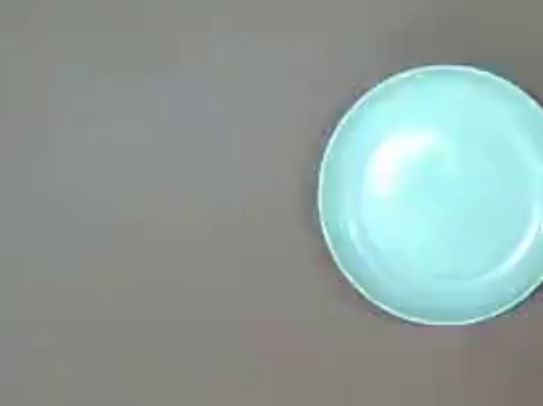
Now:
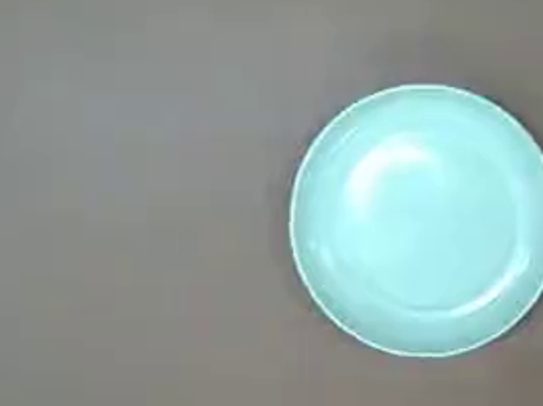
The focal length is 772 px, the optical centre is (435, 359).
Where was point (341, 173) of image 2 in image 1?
[364, 156]
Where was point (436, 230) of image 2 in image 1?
[457, 204]
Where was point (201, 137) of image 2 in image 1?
[229, 133]
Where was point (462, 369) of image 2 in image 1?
[490, 336]
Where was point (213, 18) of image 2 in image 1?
[234, 21]
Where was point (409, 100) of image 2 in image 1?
[424, 81]
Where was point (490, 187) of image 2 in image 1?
[505, 159]
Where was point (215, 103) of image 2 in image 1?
[240, 101]
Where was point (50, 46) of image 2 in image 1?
[84, 59]
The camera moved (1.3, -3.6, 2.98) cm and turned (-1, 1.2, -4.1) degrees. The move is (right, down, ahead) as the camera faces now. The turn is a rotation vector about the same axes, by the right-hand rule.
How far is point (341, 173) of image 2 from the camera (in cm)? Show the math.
Same point in image 1: (364, 156)
Lens distortion: small
Without the rotation = (364, 156) rotated by (1, -1.2, 4.1) degrees = (363, 136)
Disparity in y = 136 - 173 = -37 px
Pixels from centre = 136 - 359 = -223 px
Depth = (focal length * move down - pixels from centre * move ahead) / disparity = (772 * (-3.6) - (-223) * 2.98) / (-37) = (-2779.2 - (-664.54)) / (-37) = -2114.66 / (-37) = 57.2 cm
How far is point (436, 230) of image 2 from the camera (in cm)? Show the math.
Same point in image 1: (457, 204)
Lens distortion: small
Without the rotation = (457, 204) rotated by (1, -1.2, 4.1) degrees = (452, 191)
Disparity in y = 191 - 230 = -39 px
Pixels from centre = 191 - 359 = -168 px
Depth = (focal length * move down - pixels from centre * move ahead) / disparity = (772 * (-3.6) - (-168) * 2.98) / (-39) = (-2779.2 - (-500.64)) / (-39) = -2278.56 / (-39) = 58.4 cm
